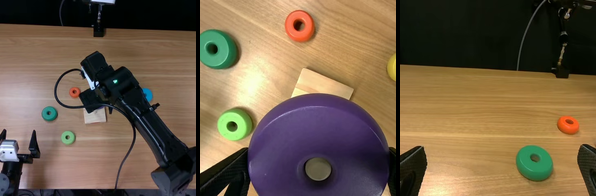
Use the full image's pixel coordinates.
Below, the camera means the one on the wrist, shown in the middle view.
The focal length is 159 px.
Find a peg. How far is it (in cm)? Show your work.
Pixel: (319, 169)
Endpoints: (305, 169), (331, 169)
Span in pixels = 331 − 305 = 26 px
Physical span ≈ 1.3 cm
Distance from the camera = focal length × physical span ÷ span in pixels = 159 × 1.3 ÷ 26 = 8.0 cm
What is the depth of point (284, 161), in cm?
7.7
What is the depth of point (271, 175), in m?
0.078
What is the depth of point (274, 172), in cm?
7.8
